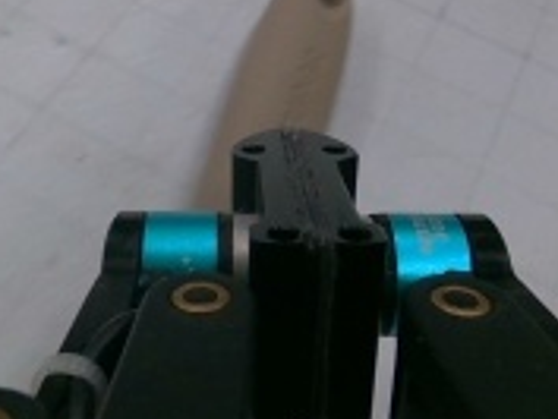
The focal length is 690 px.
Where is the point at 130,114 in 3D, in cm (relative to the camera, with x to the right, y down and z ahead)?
(-3.5, -2.2, 15.8)

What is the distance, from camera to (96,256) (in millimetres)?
142

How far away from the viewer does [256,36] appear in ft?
0.55

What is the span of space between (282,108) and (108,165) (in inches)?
1.61

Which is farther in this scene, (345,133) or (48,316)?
(345,133)

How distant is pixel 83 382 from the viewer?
0.200ft

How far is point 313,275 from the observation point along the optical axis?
0.236 ft

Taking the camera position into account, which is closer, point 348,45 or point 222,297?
point 222,297

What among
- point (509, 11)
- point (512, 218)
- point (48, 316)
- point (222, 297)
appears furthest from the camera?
point (509, 11)

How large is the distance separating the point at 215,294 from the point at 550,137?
0.13m

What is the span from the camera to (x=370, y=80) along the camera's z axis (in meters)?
0.17

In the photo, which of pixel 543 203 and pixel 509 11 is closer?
pixel 543 203

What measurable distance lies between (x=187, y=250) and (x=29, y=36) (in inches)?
4.44

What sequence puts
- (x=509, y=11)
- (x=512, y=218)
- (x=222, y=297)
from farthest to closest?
1. (x=509, y=11)
2. (x=512, y=218)
3. (x=222, y=297)

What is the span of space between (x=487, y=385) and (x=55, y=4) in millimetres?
149

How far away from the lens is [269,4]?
0.17m

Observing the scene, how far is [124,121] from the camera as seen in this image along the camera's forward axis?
15.6 centimetres

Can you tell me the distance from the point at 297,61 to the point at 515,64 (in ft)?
0.20

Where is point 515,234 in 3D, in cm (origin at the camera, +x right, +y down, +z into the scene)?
(5.2, 0.5, 15.8)

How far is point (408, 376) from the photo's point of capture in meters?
0.07

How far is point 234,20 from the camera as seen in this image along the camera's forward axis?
0.17m

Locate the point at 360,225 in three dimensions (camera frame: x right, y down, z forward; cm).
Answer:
(0.9, 0.2, 7.5)

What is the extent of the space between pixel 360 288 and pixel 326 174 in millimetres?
18
